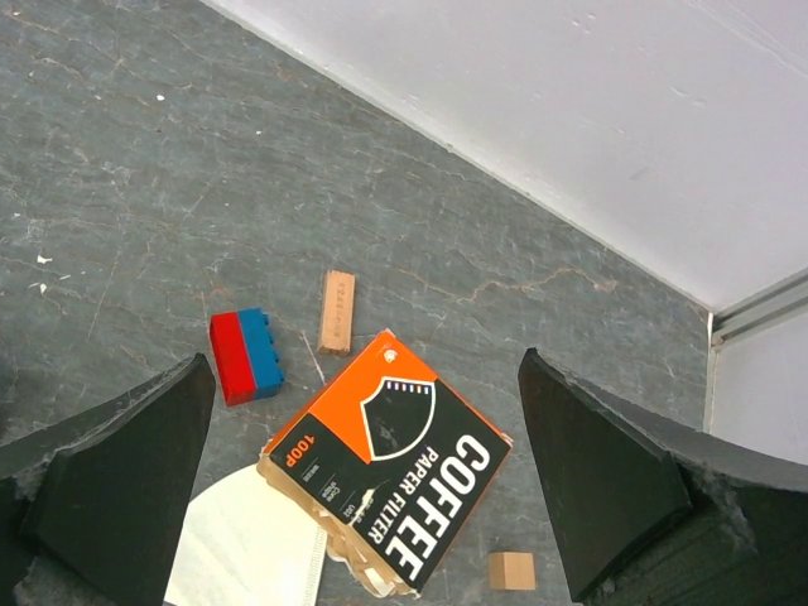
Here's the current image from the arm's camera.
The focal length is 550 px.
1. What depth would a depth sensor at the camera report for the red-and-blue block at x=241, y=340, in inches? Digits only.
16.1
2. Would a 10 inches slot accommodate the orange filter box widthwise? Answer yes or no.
Yes
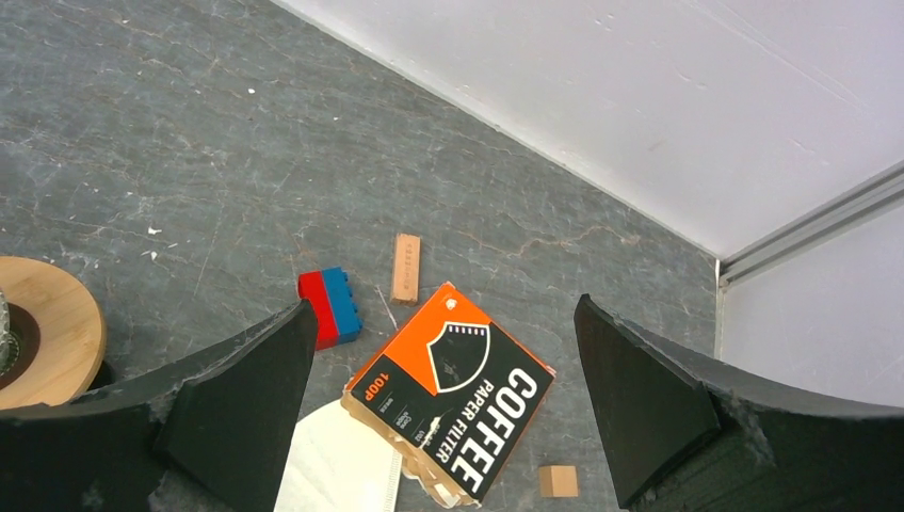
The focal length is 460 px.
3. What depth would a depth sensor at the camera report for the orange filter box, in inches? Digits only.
14.9
